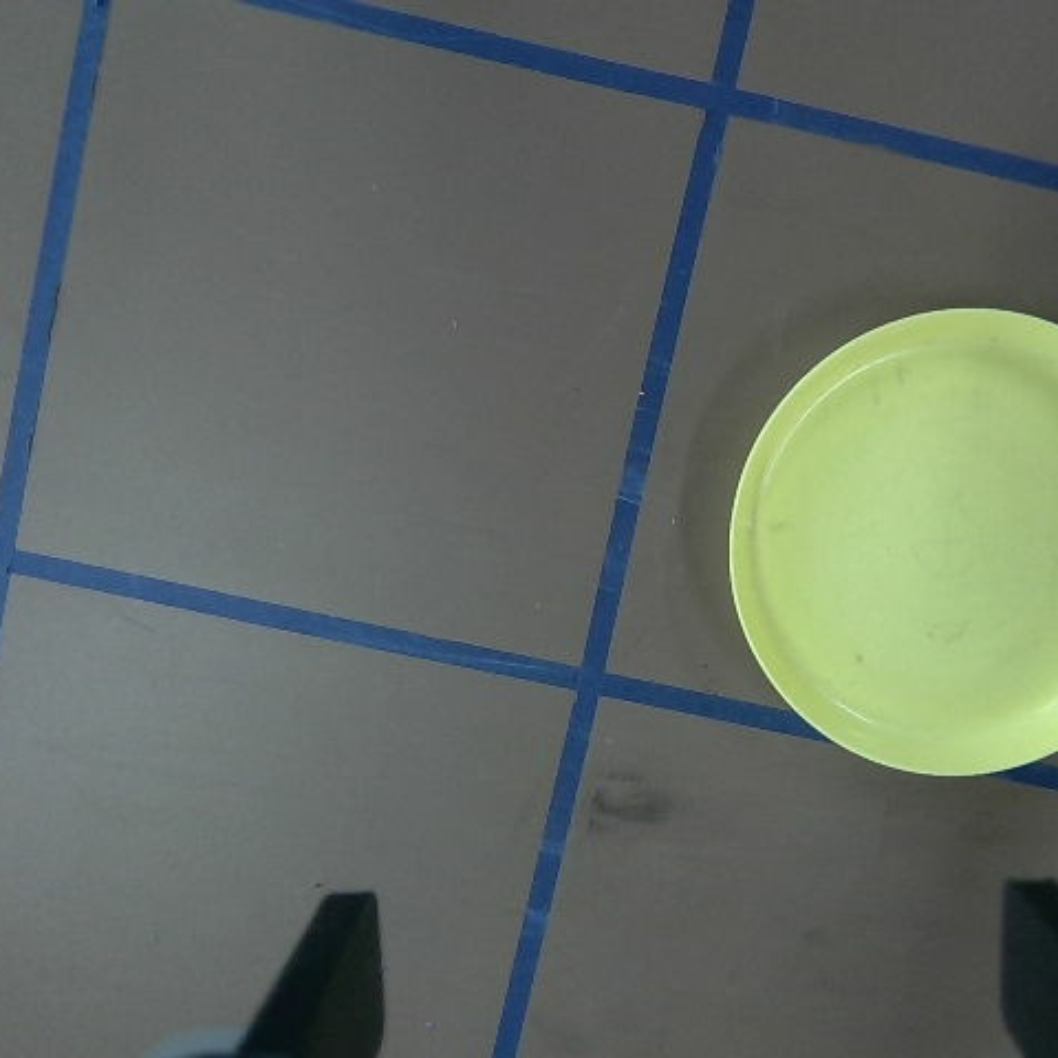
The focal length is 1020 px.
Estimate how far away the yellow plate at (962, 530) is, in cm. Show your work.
Actual size ~ 18.5 cm
Edge pixels: (962, 309), (962, 772)
Apparent size = 772 - 309 = 463 px
Depth = focal length * actual size / apparent size = 1020 * 18.5 / 463 = 40.8 cm
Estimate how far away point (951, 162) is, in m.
0.402
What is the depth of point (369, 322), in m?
0.403
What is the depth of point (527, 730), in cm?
42.1
